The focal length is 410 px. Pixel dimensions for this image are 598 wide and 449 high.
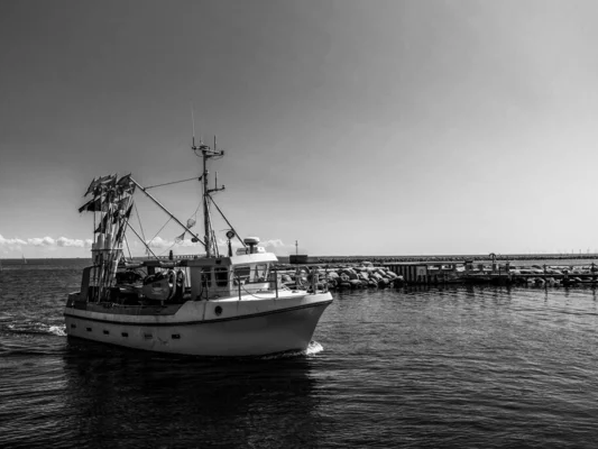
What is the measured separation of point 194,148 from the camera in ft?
59.2

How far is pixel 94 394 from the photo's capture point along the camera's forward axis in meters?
12.9

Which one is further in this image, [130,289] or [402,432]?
[130,289]

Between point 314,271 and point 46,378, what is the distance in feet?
34.0

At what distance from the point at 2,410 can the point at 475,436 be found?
12473mm

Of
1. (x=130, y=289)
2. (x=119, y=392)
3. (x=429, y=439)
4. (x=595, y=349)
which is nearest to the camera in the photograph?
(x=429, y=439)

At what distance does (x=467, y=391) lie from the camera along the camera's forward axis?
39.3ft

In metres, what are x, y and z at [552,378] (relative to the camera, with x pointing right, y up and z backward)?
(8.05, -4.91, -12.93)

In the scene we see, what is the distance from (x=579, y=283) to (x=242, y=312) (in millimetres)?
44518

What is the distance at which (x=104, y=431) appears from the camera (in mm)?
10079

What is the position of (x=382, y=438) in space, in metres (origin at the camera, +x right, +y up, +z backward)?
(1.88, -4.84, -9.25)

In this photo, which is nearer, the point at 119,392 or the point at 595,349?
the point at 119,392

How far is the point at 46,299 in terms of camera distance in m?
44.3

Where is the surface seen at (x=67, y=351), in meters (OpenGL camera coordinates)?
(-10.53, -5.82, -18.83)

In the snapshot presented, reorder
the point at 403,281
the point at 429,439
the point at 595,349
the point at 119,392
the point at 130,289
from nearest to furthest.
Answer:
the point at 429,439 < the point at 119,392 < the point at 595,349 < the point at 130,289 < the point at 403,281

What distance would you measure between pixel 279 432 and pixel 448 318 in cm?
1742

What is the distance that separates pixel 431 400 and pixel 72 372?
42.3 feet

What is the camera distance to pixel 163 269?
21259mm

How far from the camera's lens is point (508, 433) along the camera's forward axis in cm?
927

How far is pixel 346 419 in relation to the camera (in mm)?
10435

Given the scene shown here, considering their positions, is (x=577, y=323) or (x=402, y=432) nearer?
(x=402, y=432)

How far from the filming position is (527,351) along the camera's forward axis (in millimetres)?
16274

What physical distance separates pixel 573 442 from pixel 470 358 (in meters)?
6.62
